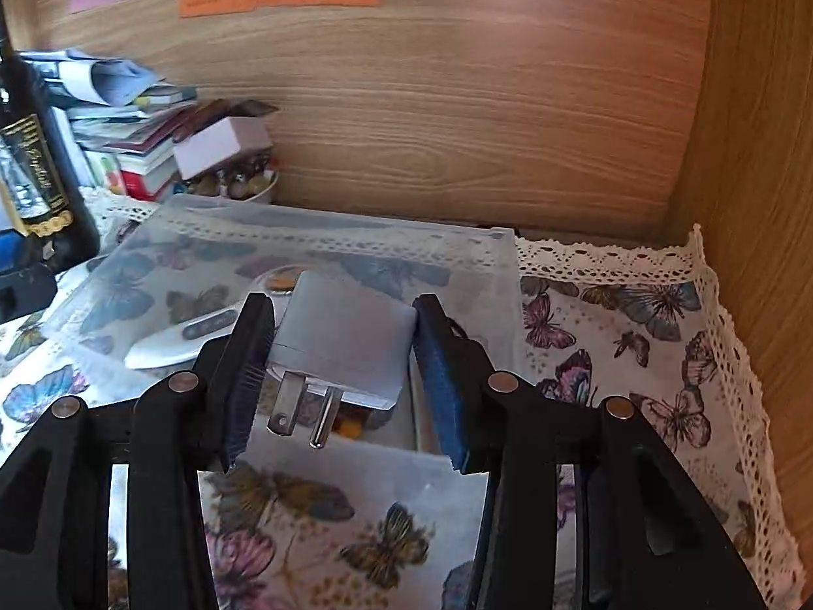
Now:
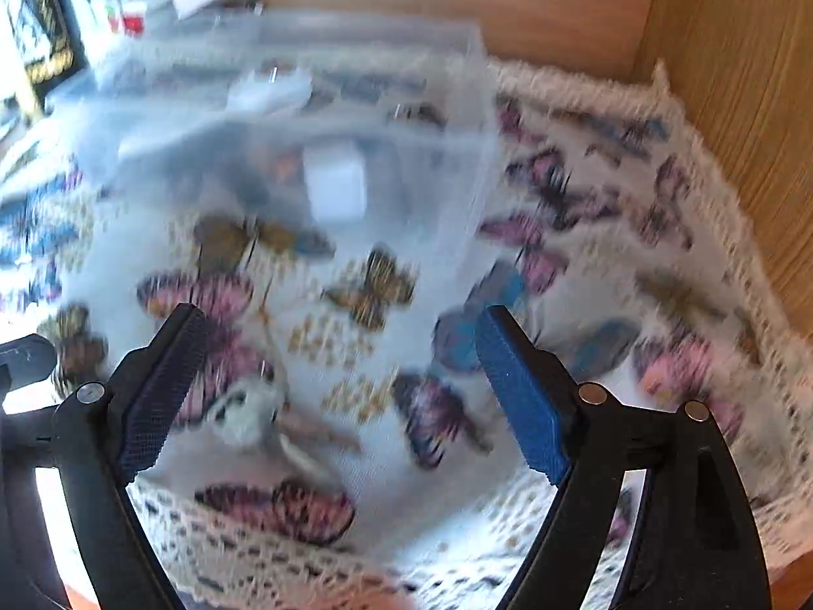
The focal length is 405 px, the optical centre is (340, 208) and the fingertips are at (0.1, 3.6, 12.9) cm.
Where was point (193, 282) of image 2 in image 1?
[216, 532]
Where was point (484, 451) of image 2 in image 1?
out of view
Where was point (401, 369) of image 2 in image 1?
out of view
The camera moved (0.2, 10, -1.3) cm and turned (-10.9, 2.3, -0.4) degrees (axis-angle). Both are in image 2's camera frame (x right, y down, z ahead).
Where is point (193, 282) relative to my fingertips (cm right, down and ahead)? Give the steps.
Same point in image 1: (216, 532)
Lens distortion: too large to triangulate
Estimated depth ≈ 19.3 cm
Right of the camera ≈ -7.4 cm
Down from the camera ≈ 3.8 cm
From the fingertips = (right, down, depth) - fingertips = (-7.4, 3.8, 19.3) - (0.1, 3.6, 12.9) = (-7.5, 0.2, 6.4) cm
Would the fingertips close on that exact spot? no
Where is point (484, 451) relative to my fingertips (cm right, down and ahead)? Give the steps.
Same point in image 1: out of view, so can't triangulate
Estimated depth ≈ 12.5 cm
Right of the camera ≈ 5.4 cm
Down from the camera ≈ 9.2 cm
From the fingertips = (right, down, depth) - fingertips = (5.4, 9.2, 12.5) - (0.1, 3.6, 12.9) = (5.3, 5.6, -0.4) cm
Would the fingertips close on that exact spot? no
